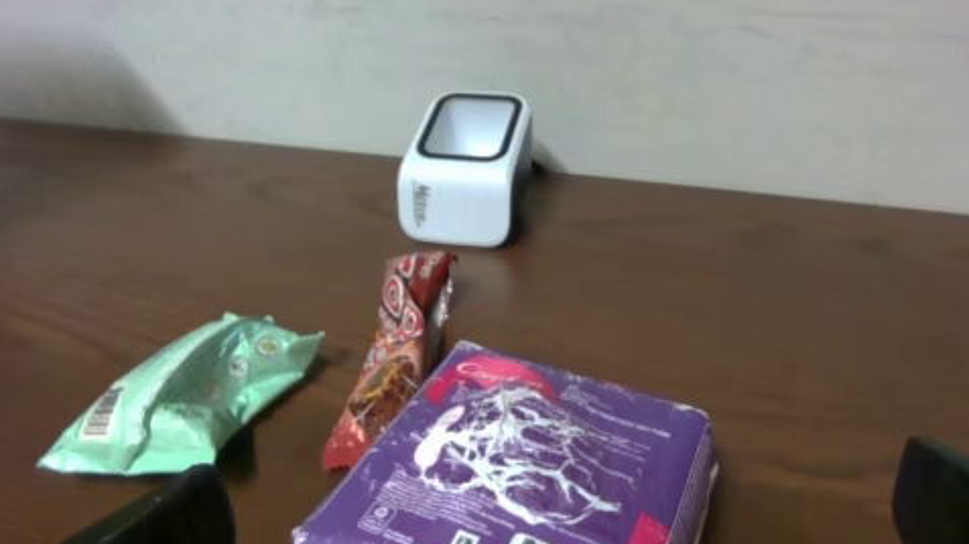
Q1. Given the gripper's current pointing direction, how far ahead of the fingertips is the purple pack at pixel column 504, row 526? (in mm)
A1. 92mm.

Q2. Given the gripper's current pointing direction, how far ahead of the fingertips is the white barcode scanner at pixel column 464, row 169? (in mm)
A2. 381mm.

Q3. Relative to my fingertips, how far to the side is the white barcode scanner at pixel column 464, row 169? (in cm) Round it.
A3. Left by 6cm.

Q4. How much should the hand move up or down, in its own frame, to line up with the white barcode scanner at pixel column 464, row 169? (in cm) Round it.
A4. Down by 6cm.

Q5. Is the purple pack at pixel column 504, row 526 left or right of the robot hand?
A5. Left.

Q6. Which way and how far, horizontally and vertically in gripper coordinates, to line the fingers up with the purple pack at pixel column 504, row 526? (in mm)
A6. Left by 14mm, down by 97mm.

